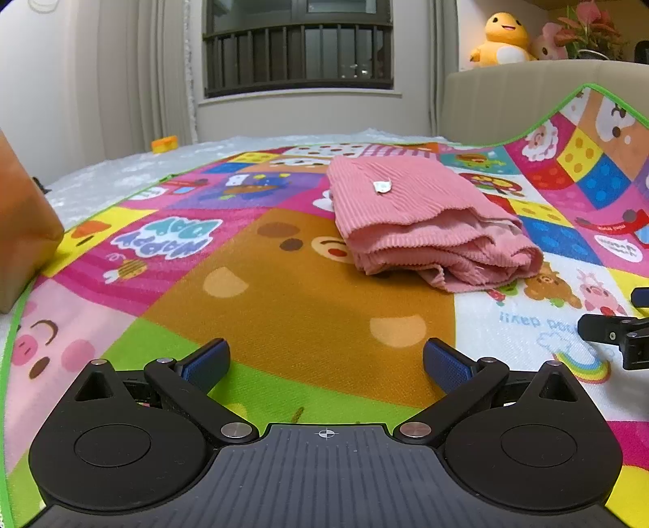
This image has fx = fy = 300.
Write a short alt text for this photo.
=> A robot gripper faces a folded piece of clothing lying on a bright, cartoon-covered mat indoors.
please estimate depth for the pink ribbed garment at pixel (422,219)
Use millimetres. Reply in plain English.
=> Somewhere near 207mm.
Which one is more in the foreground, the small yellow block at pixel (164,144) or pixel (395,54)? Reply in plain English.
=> The nearer one is the small yellow block at pixel (164,144).
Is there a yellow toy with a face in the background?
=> Yes, a yellow toy with a face sits near the top right.
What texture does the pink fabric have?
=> Fine ribbed lines
